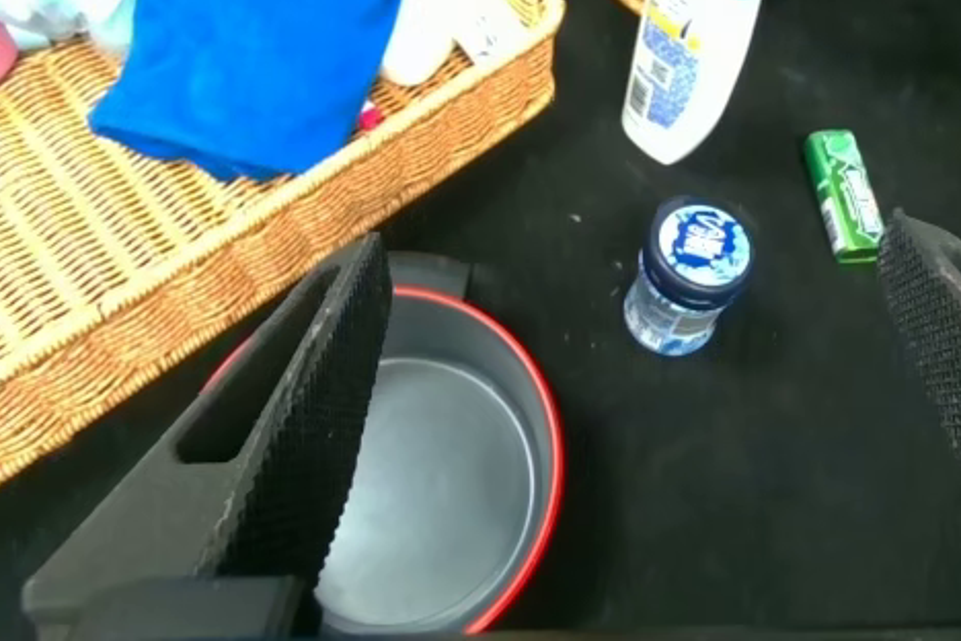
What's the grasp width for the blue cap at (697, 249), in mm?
45 mm
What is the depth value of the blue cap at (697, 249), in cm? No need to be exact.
28 cm
